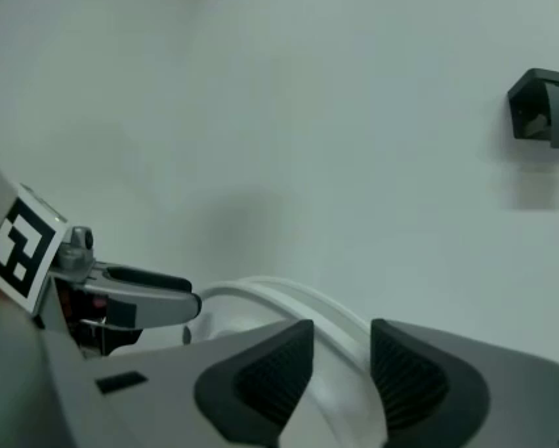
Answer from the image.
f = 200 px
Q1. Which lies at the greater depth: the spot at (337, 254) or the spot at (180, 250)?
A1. The spot at (180, 250)

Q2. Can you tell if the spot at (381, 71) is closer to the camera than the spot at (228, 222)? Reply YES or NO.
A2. YES

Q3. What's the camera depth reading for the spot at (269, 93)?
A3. 46.5 cm

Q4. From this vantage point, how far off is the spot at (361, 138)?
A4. 35.6 cm

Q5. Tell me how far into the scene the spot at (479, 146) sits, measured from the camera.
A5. 22.5 cm

